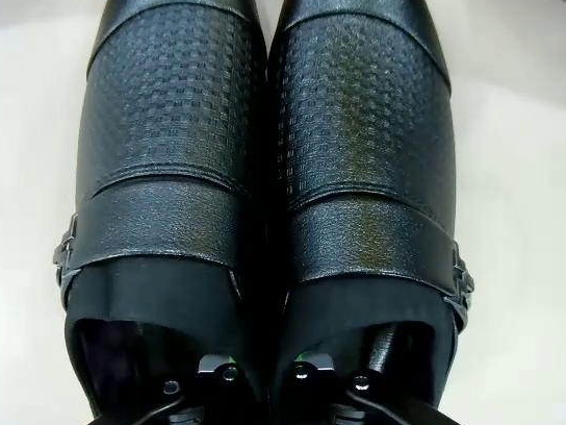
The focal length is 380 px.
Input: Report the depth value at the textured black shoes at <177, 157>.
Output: 10.6 centimetres
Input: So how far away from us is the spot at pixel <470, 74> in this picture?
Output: 17.7 centimetres
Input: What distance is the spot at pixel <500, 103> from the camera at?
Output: 18.0 centimetres
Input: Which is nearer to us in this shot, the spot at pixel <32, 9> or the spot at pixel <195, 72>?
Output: the spot at pixel <195, 72>
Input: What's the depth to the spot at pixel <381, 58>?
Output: 12.5 centimetres
